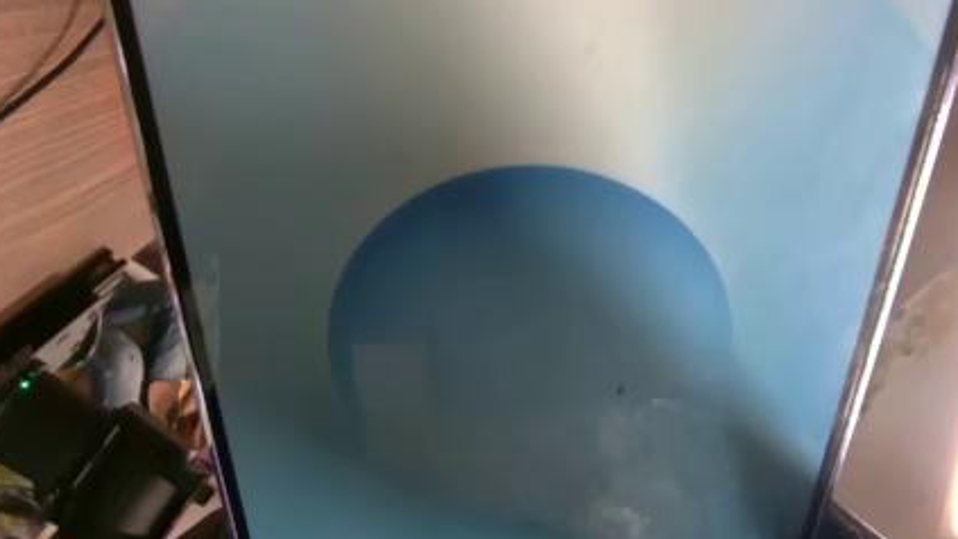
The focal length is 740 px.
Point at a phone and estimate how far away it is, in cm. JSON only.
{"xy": [540, 107], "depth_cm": 6.4}
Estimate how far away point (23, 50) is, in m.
0.291
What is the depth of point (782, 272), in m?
0.070
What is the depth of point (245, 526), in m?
0.083
